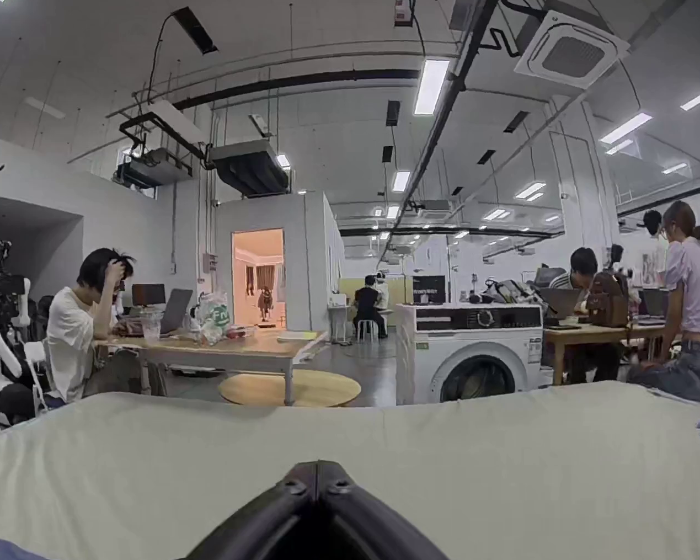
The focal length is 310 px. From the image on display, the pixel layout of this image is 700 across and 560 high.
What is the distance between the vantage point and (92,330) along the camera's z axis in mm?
990

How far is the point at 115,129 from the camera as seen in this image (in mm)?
4669

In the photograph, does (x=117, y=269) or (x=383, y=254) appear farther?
(x=383, y=254)

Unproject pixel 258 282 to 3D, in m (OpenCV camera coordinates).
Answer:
(-1.992, 0.036, 6.682)

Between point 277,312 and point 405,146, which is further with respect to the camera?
point 405,146

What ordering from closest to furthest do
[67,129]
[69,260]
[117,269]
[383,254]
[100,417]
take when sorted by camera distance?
[100,417] < [117,269] < [69,260] < [67,129] < [383,254]

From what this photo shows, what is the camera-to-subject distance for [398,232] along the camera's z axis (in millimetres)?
7972

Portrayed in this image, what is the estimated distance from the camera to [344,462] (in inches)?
20.99

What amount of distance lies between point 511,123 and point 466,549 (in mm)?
8870

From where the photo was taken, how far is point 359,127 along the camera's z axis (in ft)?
23.630

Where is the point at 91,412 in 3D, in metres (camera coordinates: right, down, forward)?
(-0.743, 0.362, 0.638)

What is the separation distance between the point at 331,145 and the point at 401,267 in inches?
143.98

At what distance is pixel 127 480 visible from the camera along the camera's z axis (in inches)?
14.53

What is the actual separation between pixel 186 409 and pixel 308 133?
24.985ft

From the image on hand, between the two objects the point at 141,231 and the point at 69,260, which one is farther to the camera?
the point at 141,231

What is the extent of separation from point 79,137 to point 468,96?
27.006ft

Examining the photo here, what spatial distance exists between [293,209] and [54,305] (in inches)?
218.90

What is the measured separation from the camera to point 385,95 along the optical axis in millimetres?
6180

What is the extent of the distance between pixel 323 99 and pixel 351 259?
12.852 feet

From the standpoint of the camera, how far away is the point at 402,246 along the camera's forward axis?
8.006m

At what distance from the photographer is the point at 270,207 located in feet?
20.721

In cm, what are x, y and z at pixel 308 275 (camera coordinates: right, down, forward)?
(-82.0, -10.6, 624.6)

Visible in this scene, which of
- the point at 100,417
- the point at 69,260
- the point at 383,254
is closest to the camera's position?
the point at 100,417
